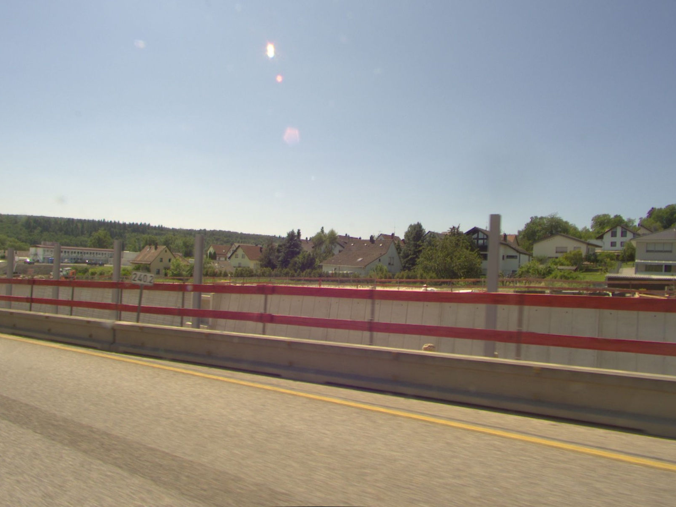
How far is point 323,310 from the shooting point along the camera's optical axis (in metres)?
37.1

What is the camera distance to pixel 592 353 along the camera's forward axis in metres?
27.0

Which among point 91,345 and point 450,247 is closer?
point 91,345

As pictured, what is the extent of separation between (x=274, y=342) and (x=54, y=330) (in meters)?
31.0

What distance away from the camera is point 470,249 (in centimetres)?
6093

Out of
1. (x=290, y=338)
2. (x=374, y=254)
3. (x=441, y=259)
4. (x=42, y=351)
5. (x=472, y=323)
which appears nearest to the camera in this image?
(x=42, y=351)

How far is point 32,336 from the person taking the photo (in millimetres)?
8507

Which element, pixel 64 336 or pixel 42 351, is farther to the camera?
pixel 64 336

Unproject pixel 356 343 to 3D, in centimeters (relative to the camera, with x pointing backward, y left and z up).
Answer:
(-3489, -156, -727)

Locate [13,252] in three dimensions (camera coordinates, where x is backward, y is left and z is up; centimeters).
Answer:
(-2218, 1803, 9)

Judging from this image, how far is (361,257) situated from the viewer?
7448 centimetres

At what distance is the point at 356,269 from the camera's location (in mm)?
70546

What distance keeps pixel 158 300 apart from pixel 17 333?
137ft

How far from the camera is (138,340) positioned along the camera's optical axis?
6999 millimetres

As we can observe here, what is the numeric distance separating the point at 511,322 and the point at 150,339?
2783 cm

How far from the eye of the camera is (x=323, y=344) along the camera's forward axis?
119 ft

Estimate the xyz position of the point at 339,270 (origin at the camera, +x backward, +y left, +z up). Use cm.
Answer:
(-7271, -15, -289)

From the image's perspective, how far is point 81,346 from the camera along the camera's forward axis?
7557 mm

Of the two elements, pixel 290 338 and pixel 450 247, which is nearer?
pixel 290 338

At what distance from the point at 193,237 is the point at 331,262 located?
59.3 m

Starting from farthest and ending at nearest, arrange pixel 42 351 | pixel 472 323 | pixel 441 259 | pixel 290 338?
pixel 441 259 → pixel 290 338 → pixel 472 323 → pixel 42 351

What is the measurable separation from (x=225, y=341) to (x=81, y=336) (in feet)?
112

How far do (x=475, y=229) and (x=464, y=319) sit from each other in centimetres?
5368
